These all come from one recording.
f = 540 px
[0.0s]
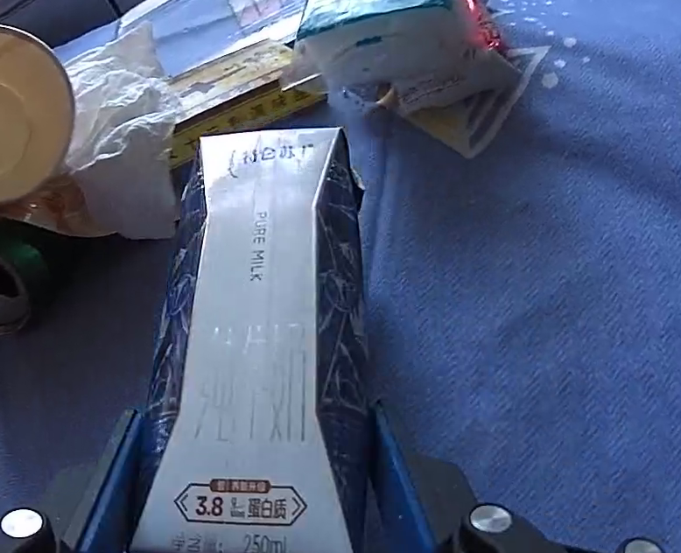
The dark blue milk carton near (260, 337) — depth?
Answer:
Approximately 11.3 cm.
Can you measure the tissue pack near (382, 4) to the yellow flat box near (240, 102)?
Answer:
7.9 cm or so.
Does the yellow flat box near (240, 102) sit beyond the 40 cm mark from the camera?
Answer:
no
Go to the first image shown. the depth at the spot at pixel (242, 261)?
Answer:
Around 12.5 cm.
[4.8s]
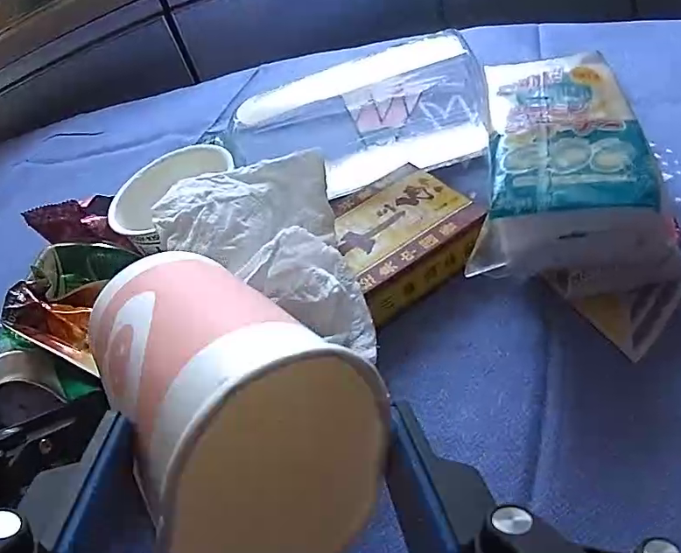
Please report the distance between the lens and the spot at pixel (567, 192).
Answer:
That's 16.9 cm.
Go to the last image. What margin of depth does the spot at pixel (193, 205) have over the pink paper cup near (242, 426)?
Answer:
by 13.4 cm
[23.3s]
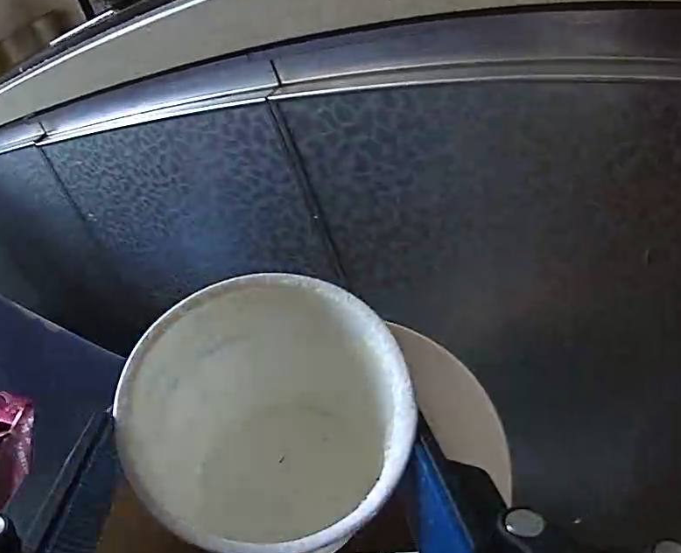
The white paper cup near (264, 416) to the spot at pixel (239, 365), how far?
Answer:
Around 1.6 cm.
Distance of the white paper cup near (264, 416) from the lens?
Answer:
Roughly 14.1 cm.
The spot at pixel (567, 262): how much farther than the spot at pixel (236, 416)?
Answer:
The spot at pixel (567, 262) sits 18.4 cm further back.
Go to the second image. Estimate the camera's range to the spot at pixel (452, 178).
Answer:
Depth: 28.4 cm.
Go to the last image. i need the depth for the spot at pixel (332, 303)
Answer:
About 13.6 cm from the camera.
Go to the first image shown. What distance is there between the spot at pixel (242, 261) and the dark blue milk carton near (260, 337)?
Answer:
Looks like 2.1 cm.
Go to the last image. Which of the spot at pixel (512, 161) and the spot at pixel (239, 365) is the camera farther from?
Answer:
Farther: the spot at pixel (512, 161)
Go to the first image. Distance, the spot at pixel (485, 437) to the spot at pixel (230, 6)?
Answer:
I'd say 37.7 cm.
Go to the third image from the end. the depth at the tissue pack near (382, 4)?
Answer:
Maybe 18.5 cm.
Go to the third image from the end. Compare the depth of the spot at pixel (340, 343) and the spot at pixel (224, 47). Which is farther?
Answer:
The spot at pixel (224, 47) is more distant.
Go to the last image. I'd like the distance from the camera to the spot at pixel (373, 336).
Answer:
Estimated at 13.0 cm.
